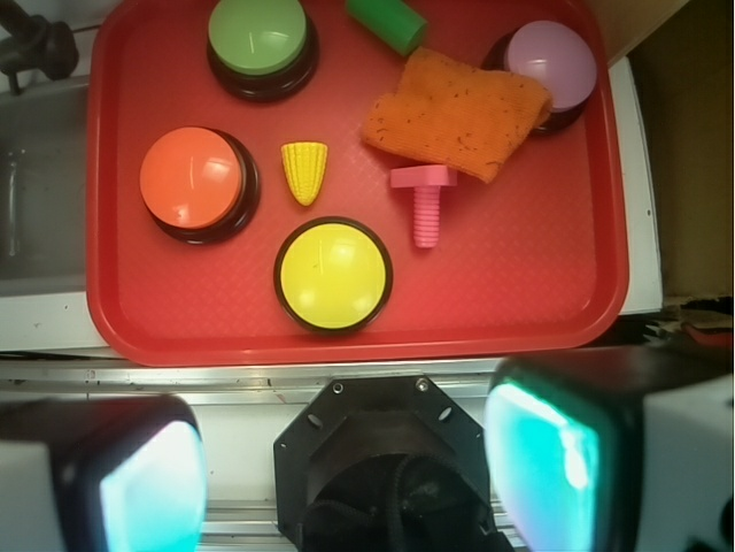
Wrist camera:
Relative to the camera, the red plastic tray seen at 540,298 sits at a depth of 29 centimetres.
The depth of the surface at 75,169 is 29 centimetres.
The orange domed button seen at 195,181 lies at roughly 26 centimetres from the camera.
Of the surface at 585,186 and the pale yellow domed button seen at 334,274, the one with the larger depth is the surface at 585,186.
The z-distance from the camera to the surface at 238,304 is 28 centimetres.
